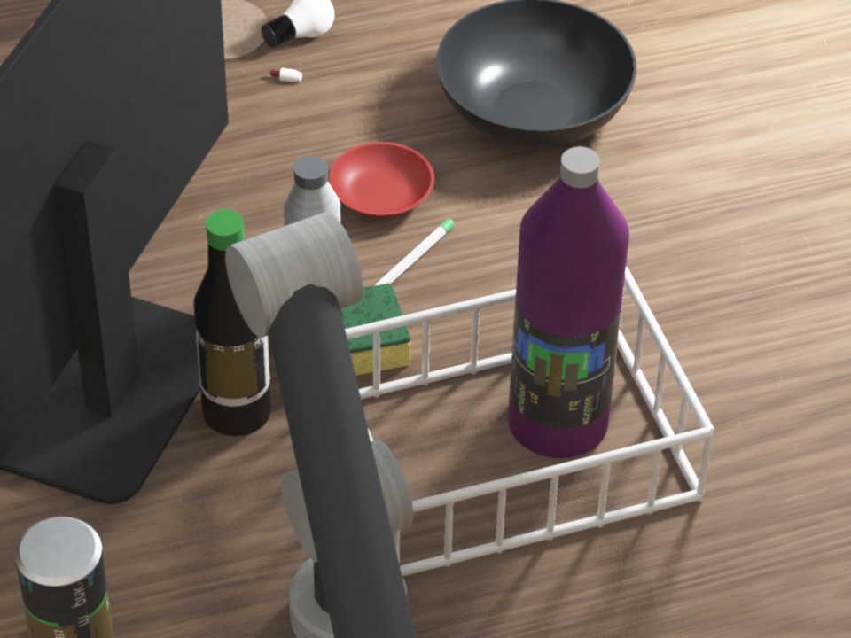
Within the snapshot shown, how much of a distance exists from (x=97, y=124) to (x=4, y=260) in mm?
158

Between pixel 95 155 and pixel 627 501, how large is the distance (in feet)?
1.750

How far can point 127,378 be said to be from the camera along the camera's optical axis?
2082 millimetres

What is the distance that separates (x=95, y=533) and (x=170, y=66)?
1.408 ft

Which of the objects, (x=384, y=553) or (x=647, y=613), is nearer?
(x=384, y=553)

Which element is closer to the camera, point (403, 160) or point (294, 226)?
point (294, 226)

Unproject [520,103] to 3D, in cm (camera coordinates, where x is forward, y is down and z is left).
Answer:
(236.4, -21.3, -9.4)

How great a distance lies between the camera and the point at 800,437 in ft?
6.833

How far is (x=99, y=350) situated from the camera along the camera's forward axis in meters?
2.011

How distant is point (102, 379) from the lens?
203.9cm

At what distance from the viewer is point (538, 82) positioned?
238.5 cm

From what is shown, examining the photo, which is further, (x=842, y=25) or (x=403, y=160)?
(x=842, y=25)

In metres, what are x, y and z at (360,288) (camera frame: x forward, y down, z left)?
(1.750, -0.022, 0.048)

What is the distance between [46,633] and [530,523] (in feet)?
1.368

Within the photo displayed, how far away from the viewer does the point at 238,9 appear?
245.5 cm

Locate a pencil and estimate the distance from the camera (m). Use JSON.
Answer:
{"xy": [417, 252], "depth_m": 2.216}

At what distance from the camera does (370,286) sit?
214.6 cm

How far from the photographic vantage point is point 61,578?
1.817m
